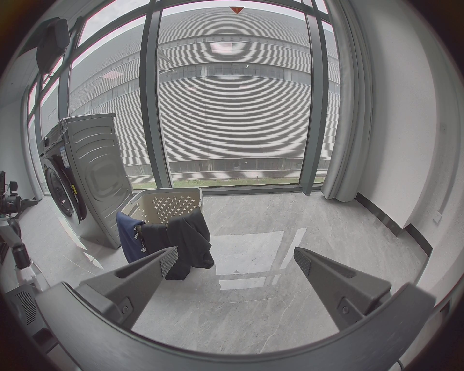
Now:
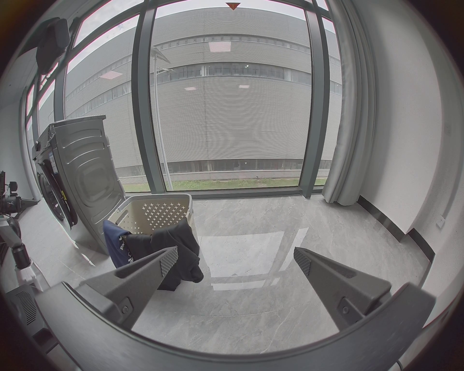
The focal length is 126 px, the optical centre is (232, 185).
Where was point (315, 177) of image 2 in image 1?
[314, 175]
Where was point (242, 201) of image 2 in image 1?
[245, 197]
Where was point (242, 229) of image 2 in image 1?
[246, 223]
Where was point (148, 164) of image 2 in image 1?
[155, 161]
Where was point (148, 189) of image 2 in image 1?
[153, 187]
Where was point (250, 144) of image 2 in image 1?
[252, 143]
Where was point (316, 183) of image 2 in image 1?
[315, 181]
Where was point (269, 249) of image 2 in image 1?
[272, 240]
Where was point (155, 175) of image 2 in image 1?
[161, 172]
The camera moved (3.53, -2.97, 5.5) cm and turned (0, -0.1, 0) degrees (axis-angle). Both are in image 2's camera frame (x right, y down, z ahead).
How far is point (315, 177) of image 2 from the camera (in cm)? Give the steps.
In image 1: (314, 175)
Lens distortion: too large to triangulate
Depth ≈ 105.9 cm
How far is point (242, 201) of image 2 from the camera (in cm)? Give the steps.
In image 1: (245, 197)
Lens distortion: small
With the camera's turn undone = (245, 197) rotated by (0, 0.1, 0) degrees = (245, 197)
Parallax in y = 197 - 201 = -4 px, too small to triangulate
Depth ≈ 115.9 cm
